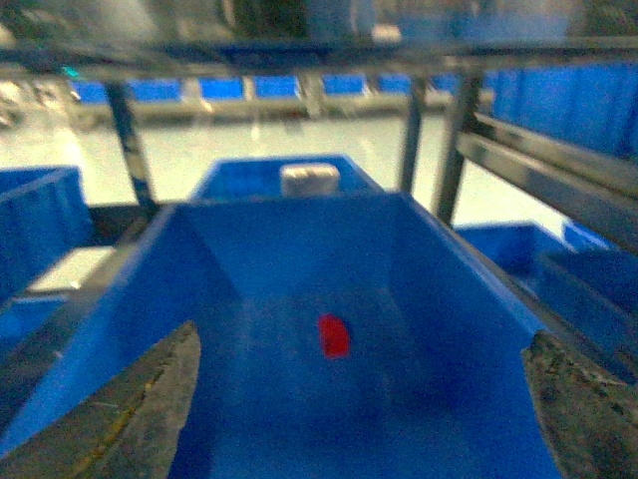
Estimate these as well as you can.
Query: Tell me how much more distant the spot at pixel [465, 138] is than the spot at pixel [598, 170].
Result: about 336 mm
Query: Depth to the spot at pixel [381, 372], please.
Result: about 503 mm
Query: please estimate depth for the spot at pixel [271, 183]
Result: about 1027 mm
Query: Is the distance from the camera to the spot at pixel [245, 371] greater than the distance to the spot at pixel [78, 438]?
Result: yes
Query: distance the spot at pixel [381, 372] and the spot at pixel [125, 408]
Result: about 465 mm
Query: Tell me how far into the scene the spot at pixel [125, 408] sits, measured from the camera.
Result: about 69 mm
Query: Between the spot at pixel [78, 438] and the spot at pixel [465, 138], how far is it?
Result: about 989 mm
